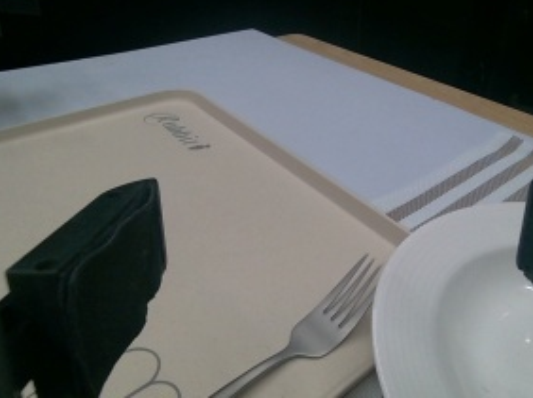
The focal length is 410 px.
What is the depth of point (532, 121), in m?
0.458
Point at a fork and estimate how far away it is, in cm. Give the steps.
Position in the image: (327, 325)
Edges: (294, 330), (319, 357)
Size in pixels = sqrt((319 - 294)^2 + (357 - 330)^2) = 37 px
True size ≈ 2.0 cm
Distance from the camera = focal length * true size / size in pixels = 410 * 2.0 / 37 = 22.2 cm
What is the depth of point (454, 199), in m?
0.316
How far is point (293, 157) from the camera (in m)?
0.338
